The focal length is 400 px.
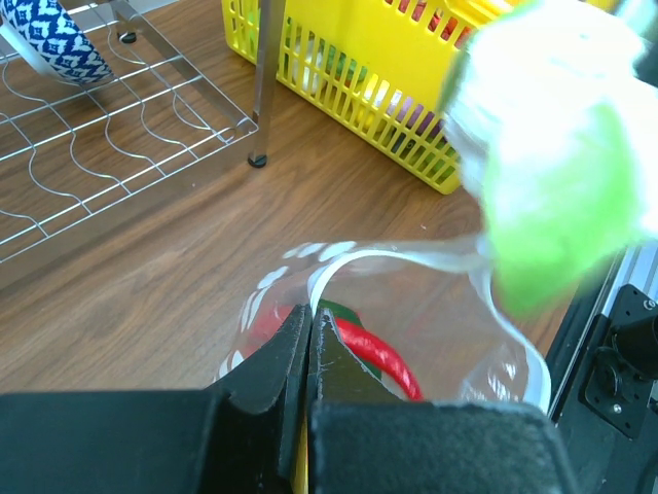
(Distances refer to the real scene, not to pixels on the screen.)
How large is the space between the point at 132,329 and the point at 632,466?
52.7 centimetres

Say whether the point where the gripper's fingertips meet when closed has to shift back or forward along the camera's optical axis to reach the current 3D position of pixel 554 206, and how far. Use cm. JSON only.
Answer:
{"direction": "back", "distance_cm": 2.6}

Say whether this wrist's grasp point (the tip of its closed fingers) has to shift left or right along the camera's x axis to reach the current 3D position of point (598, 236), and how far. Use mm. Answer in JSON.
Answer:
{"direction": "right", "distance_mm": 86}

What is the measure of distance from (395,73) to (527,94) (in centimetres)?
32.7

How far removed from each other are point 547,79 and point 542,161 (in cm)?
3.3

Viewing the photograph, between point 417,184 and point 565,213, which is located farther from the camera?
point 417,184

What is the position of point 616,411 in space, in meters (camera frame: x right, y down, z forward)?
(0.313, 0.179, 0.441)

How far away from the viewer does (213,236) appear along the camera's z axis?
43.0 cm

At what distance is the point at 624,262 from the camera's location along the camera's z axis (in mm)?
568

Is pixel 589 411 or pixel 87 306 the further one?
pixel 589 411

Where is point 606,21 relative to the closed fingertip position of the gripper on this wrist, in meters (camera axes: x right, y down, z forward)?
(0.111, -0.111, 0.003)

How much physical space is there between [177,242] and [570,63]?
376 millimetres

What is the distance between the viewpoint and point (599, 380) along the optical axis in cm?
45.6

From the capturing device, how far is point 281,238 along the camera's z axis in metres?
0.449

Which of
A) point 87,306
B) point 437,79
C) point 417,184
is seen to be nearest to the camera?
point 87,306

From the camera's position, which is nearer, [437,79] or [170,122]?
[437,79]

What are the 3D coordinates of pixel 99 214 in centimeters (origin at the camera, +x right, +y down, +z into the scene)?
(-20.2, -3.0, 33.9)

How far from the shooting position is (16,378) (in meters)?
0.326

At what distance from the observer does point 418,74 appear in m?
0.416

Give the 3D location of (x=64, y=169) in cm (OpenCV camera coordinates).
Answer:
(-28.8, -8.6, 42.1)

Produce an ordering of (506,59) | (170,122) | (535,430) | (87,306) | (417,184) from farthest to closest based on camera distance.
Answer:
1. (417,184)
2. (170,122)
3. (87,306)
4. (506,59)
5. (535,430)

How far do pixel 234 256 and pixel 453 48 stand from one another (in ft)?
0.978

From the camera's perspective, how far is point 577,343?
487mm

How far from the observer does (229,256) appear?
424mm

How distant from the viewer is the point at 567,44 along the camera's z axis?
0.144m

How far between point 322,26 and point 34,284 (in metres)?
0.391

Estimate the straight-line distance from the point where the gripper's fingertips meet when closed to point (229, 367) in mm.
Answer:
255
